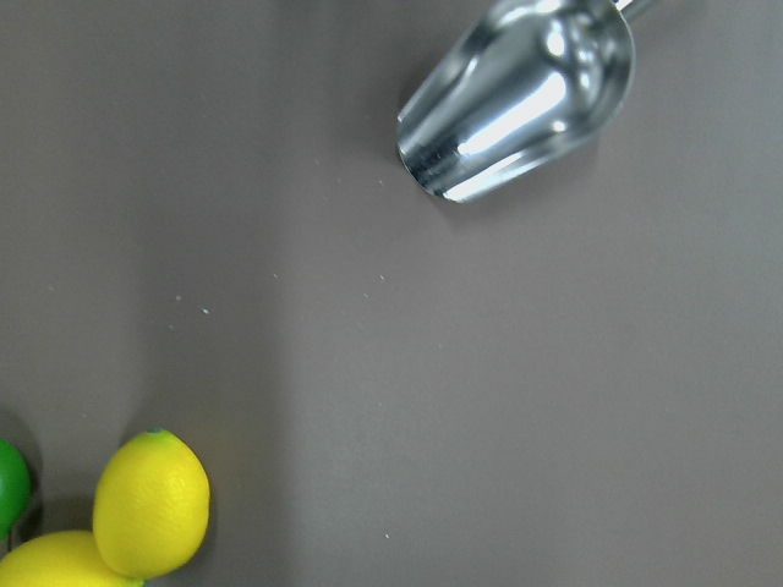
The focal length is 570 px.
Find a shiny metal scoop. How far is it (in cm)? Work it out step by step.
Location: (536, 78)
Opposite edges: (470, 31), (582, 142)
Apparent size = √((582 - 470)² + (142 - 31)²) = 158 px
Actual size ≈ 9.4 cm
Depth = focal length · actual size / apparent size = 570 · 9.4 / 158 = 33.9 cm
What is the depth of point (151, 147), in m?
0.36
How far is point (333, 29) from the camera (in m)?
0.36
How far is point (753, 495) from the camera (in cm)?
39.8
